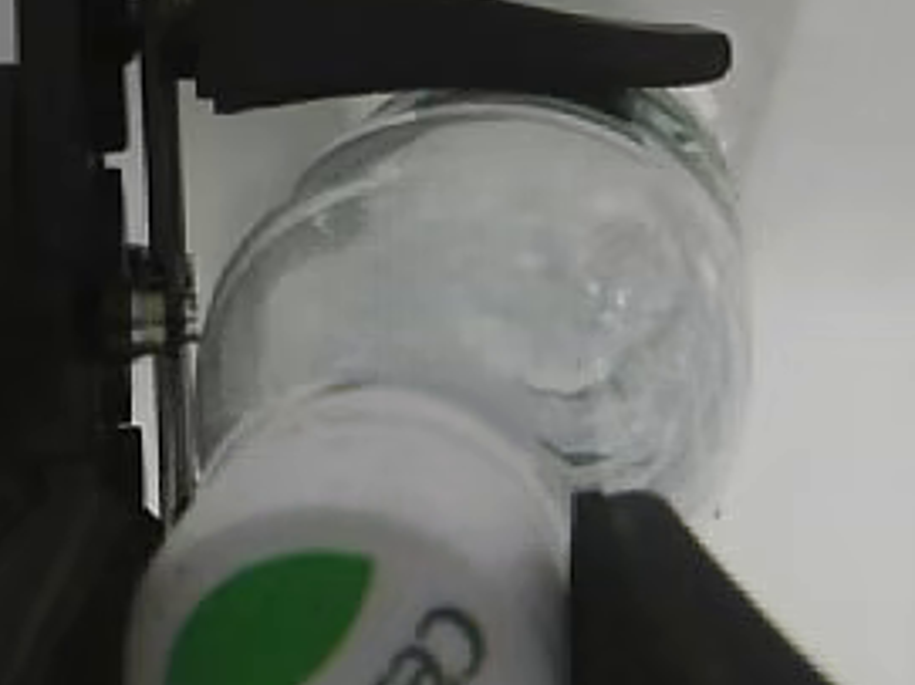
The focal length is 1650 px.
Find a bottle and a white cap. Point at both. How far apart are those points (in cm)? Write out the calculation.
Bottle: pixel (477, 329), depth ≈ 18.6 cm
White cap: pixel (349, 615), depth ≈ 11.1 cm
Offset in the image plane ≈ 2.1 cm
Depth offset = 18.6 - 11.1 = 7.5 cm
Straight-line distance = √(offset in the image plane² + depth offset²) = √(2.1² + 7.5²) = 7.8 cm
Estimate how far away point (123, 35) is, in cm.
20.2
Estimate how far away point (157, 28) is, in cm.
19.9
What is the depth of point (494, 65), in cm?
21.1
